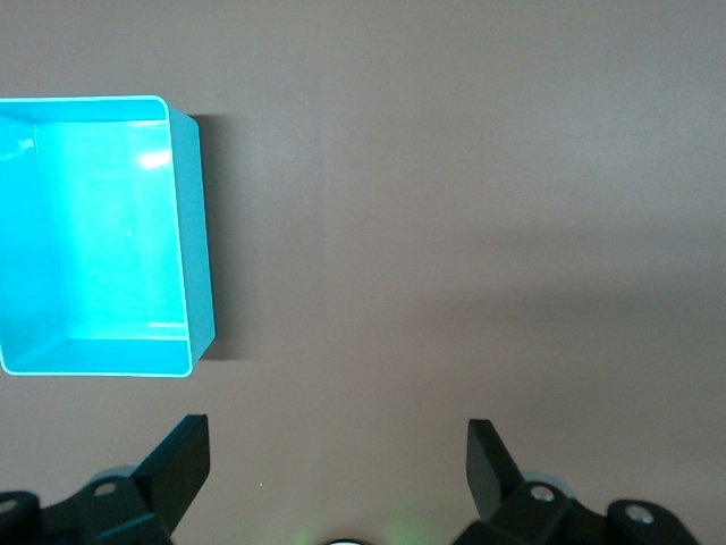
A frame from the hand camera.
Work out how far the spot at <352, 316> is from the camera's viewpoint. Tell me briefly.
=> The spot at <352, 316> sits 61.0 cm from the camera.
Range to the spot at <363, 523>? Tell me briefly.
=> Looking through the camera, the spot at <363, 523> is about 68.1 cm away.
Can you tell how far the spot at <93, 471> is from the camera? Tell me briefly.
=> The z-distance from the camera to the spot at <93, 471> is 68.0 cm.
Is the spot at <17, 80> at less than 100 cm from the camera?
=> yes
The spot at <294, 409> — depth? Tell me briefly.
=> From the viewpoint of this photo, the spot at <294, 409> is 64.4 cm away.
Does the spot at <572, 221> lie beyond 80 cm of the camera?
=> no
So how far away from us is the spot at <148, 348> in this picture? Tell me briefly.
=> The distance between the lens and the spot at <148, 348> is 60.8 cm.
